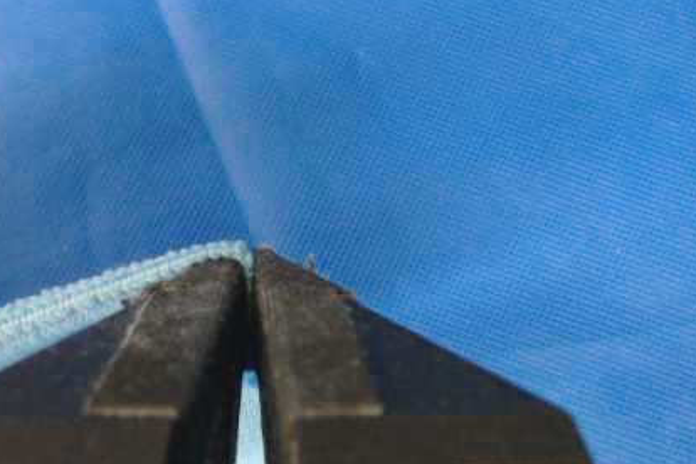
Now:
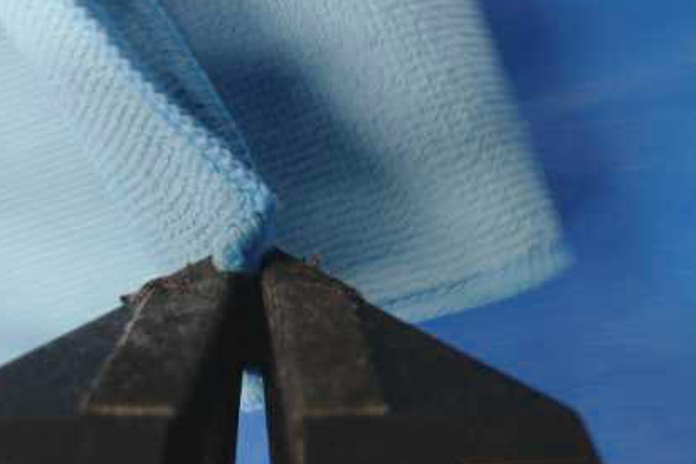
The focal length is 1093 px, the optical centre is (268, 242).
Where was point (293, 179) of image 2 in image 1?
out of view
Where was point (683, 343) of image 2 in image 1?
out of view
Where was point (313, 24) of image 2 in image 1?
out of view
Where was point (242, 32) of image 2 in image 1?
out of view
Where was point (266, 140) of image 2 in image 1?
out of view
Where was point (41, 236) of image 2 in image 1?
out of view
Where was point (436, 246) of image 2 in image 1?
out of view
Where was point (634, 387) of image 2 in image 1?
out of view
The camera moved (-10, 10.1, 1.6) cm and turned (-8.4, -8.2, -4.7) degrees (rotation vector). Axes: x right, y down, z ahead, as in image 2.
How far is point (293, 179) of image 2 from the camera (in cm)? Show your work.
In image 1: out of view, so can't triangulate
Depth by eye ≈ 19.4 cm
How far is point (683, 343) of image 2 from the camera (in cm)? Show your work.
In image 1: out of view, so can't triangulate
Depth by eye ≈ 22.0 cm
